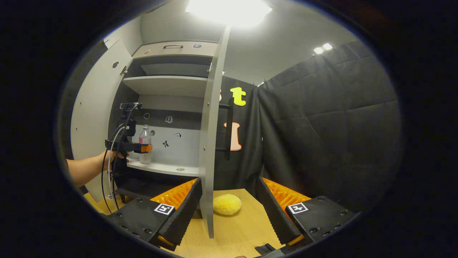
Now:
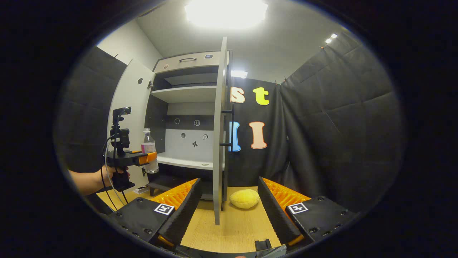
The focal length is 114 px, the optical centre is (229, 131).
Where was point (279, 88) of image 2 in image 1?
[257, 90]
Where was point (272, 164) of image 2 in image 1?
[246, 166]
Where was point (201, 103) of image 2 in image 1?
[177, 97]
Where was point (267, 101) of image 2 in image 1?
[244, 102]
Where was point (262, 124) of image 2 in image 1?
[238, 125]
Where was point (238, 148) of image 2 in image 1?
hidden
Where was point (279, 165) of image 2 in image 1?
[253, 168]
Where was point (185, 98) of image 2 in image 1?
[160, 89]
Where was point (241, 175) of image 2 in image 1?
[214, 178]
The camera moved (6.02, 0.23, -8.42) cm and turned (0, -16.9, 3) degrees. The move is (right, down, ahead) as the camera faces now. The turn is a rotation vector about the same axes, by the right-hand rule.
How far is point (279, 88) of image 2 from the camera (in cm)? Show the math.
Match in image 1: (257, 90)
Lens distortion: too large to triangulate
Estimated depth ≈ 128.2 cm
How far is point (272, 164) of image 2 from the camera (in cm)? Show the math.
Match in image 1: (246, 166)
Lens distortion: too large to triangulate
Estimated depth ≈ 108.3 cm
